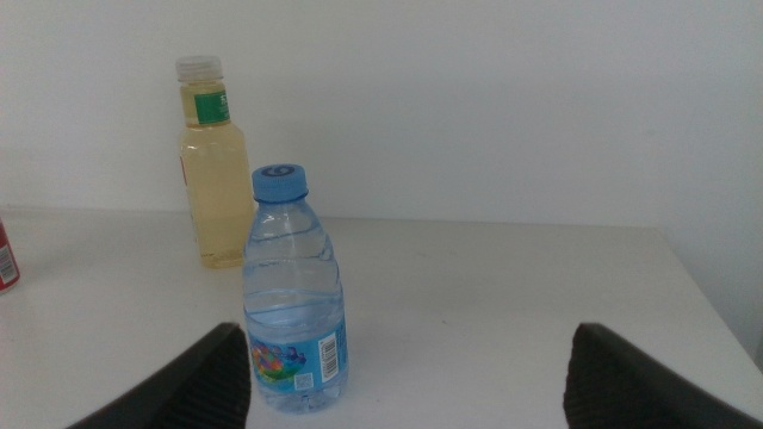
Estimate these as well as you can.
Question: State whether the bottle near 292,285 appears left or right of the gripper.
Answer: Left.

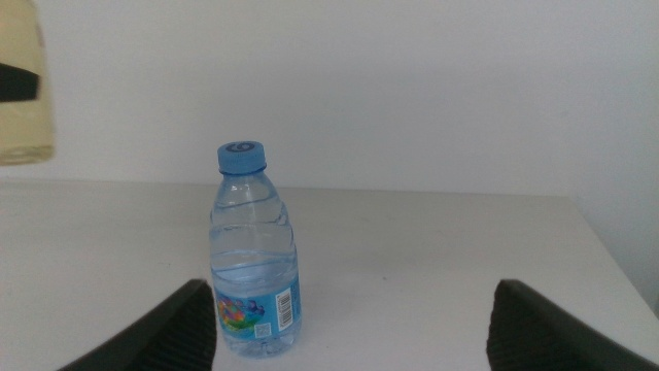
Question: State whether the yellow-liquid bottle near 24,99 appears left or right of the gripper.
Answer: Left.

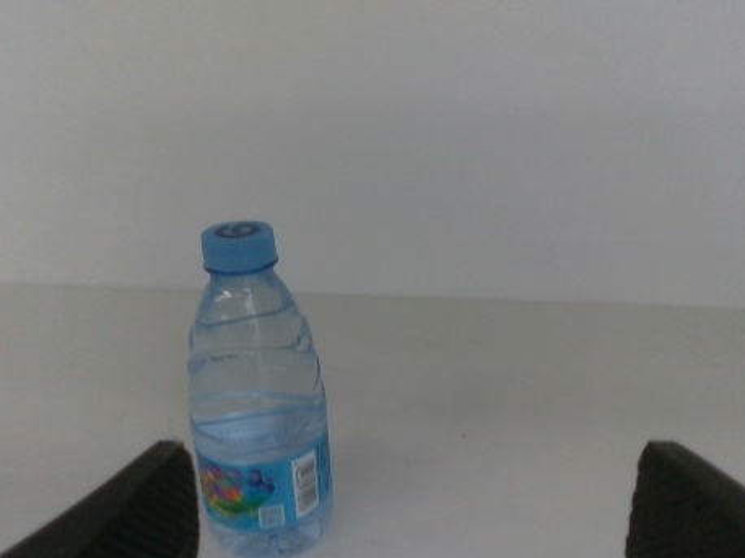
Question: State whether the bottle near 256,383 appears left or right of the gripper.
Answer: Left.

